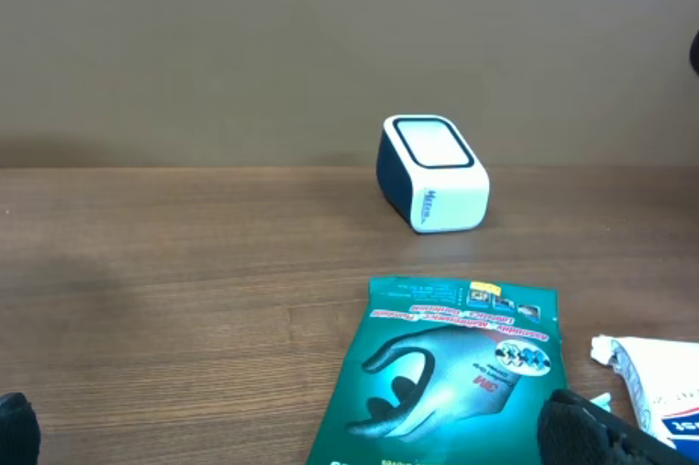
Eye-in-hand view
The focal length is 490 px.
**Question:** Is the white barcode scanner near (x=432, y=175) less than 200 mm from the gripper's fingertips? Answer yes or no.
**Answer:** no

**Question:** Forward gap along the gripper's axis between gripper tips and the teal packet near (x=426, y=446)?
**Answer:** 4.7 in

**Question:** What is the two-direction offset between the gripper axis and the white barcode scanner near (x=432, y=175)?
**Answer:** right: 5.4 in; down: 3.1 in

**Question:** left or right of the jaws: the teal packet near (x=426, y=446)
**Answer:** right

